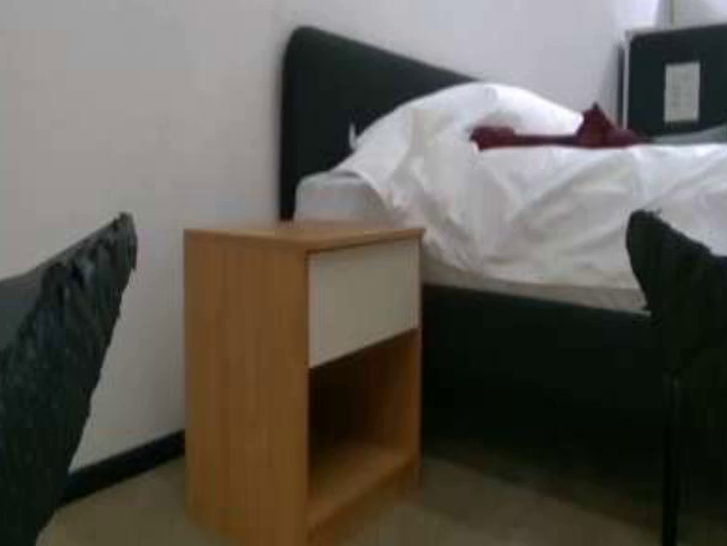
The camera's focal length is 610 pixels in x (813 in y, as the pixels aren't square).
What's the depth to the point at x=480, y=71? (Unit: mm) 2558 mm
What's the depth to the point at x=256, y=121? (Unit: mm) 1585 mm
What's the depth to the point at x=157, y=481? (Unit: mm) 1316 mm
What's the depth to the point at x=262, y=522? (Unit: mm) 1076 mm
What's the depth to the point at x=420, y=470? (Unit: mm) 1408 mm
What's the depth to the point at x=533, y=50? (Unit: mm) 3029 mm
